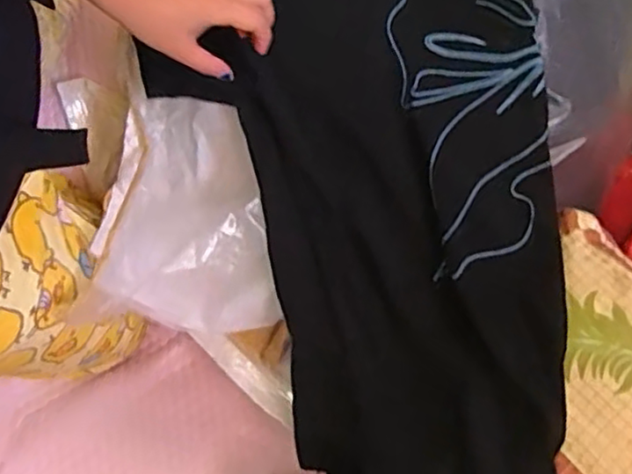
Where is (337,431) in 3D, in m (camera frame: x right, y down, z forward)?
(0.021, 0.182, 0.634)

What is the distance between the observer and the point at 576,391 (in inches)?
19.84

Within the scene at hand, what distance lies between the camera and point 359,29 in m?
0.55

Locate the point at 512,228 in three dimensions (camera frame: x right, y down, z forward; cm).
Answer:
(16.4, -0.8, 52.6)

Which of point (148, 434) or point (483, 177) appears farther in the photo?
point (148, 434)

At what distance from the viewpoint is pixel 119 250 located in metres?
0.59

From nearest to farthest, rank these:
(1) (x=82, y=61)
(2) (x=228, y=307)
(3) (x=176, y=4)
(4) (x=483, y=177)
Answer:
(3) (x=176, y=4)
(4) (x=483, y=177)
(2) (x=228, y=307)
(1) (x=82, y=61)

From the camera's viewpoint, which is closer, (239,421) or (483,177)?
(483,177)

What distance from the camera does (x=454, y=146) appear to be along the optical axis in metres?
0.53

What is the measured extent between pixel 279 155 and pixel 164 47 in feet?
0.47

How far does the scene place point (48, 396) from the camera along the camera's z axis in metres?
0.79

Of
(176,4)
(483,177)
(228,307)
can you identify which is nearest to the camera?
(176,4)

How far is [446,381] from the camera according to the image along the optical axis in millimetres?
553

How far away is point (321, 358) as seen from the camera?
2.055ft

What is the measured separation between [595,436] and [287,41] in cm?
41.1

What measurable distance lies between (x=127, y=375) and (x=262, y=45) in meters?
0.46

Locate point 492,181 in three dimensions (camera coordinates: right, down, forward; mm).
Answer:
(150, -48, 528)

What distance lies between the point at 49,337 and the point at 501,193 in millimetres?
421

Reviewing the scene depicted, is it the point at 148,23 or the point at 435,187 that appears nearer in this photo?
the point at 148,23

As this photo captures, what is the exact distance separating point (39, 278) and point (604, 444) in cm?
47.6

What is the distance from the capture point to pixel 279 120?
1.858ft

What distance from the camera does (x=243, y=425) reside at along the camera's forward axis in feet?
2.52

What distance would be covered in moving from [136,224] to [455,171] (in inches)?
11.66
